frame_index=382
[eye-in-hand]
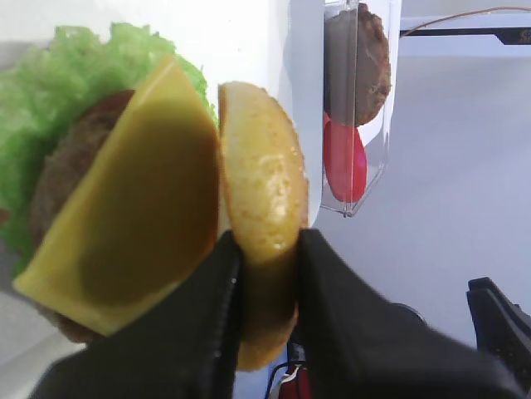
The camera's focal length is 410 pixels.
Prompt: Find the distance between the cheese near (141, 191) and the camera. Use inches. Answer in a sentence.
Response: From the lens, the cheese near (141, 191) is about 5.4 in away.

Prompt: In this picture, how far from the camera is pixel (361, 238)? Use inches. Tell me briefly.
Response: Pixel (361, 238) appears at a camera distance of 68.0 in.

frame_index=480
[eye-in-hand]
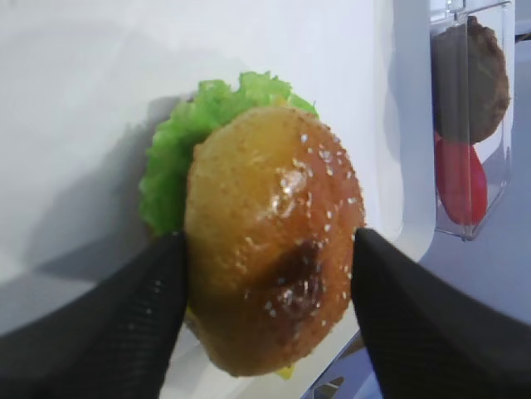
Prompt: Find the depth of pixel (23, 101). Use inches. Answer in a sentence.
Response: From where the picture was taken, pixel (23, 101) is about 5.1 in away.

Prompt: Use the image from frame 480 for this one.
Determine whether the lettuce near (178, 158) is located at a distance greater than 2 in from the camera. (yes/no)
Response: Yes.

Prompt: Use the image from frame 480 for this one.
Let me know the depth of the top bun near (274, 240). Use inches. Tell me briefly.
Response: The depth of the top bun near (274, 240) is 4.3 in.

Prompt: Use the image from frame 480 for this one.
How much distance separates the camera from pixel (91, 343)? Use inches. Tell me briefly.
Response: From the lens, pixel (91, 343) is about 2.4 in away.

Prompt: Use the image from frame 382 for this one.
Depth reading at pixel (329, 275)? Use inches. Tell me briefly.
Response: The distance between the lens and pixel (329, 275) is 3.5 in.

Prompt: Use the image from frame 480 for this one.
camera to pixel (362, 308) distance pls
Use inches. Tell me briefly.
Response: Pixel (362, 308) lies at roughly 4.4 in from the camera.

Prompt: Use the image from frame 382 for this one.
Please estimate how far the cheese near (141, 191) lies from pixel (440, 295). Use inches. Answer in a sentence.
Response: Between the cheese near (141, 191) and pixel (440, 295), the distance is 67.6 in.

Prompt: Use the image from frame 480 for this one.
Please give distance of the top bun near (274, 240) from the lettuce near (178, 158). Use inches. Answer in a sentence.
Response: In the real scene, the top bun near (274, 240) and the lettuce near (178, 158) are separated by 2.3 in, point to point.

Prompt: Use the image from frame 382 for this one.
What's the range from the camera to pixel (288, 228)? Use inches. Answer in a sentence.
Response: Relative to the camera, pixel (288, 228) sits at a depth of 4.2 in.

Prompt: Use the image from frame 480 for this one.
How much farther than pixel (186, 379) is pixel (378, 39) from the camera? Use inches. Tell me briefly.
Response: Depth-wise, pixel (378, 39) exceeds pixel (186, 379) by 4.0 in.

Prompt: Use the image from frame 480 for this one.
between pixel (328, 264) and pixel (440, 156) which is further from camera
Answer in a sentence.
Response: Of the two, pixel (328, 264) and pixel (440, 156), the farther is pixel (440, 156).

